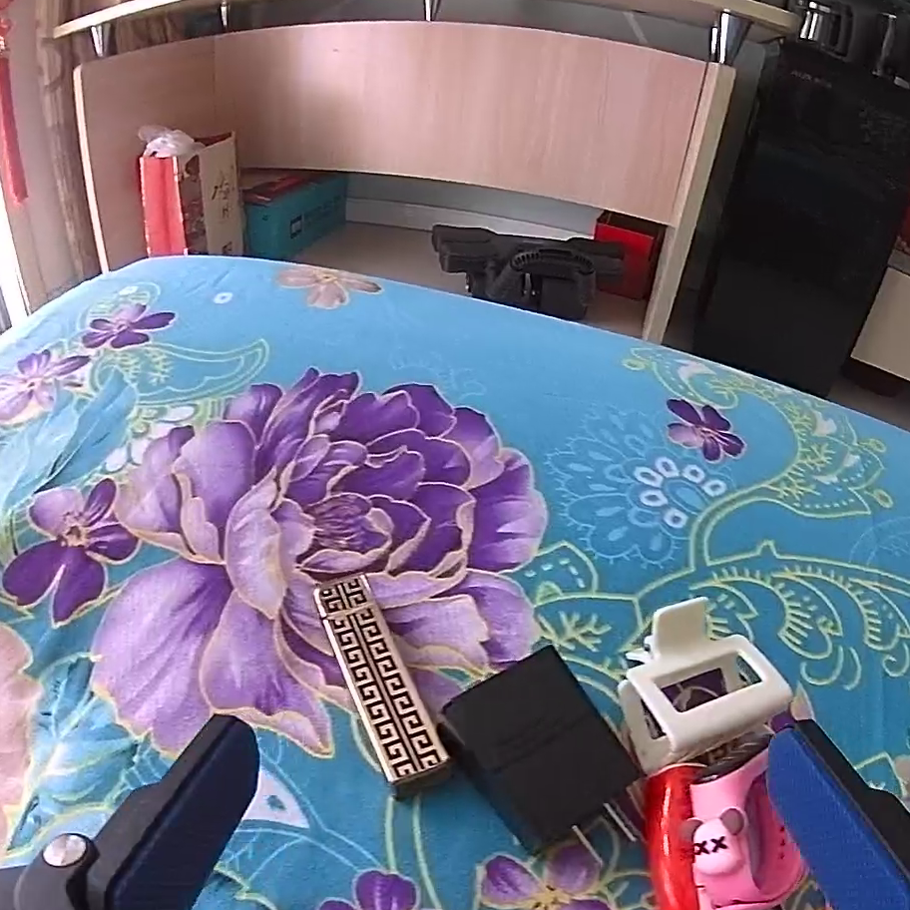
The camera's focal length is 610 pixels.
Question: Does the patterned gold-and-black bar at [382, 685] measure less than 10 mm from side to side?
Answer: No.

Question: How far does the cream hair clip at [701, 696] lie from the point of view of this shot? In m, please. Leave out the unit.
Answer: 0.191

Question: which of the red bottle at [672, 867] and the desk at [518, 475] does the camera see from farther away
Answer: desk

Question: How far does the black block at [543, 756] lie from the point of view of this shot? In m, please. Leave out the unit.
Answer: 0.167

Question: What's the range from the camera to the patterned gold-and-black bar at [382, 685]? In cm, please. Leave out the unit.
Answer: 18.8

